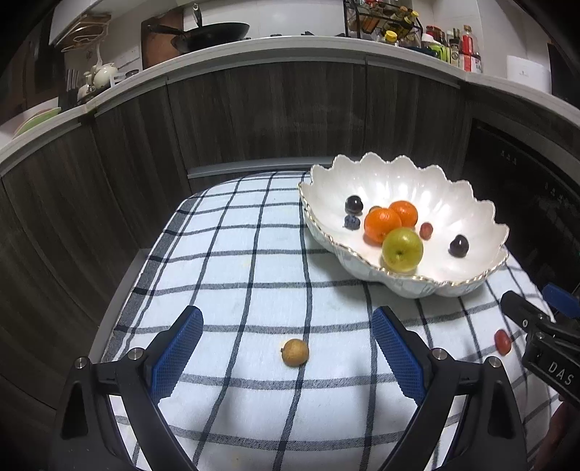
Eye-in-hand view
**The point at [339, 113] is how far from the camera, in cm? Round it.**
56cm.

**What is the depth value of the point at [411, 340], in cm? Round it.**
8cm.

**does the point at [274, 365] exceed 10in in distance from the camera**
No.

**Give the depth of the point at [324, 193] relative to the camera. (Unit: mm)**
308mm.

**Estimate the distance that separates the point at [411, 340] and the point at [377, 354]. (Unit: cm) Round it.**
11cm.

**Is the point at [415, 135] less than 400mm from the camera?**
No.

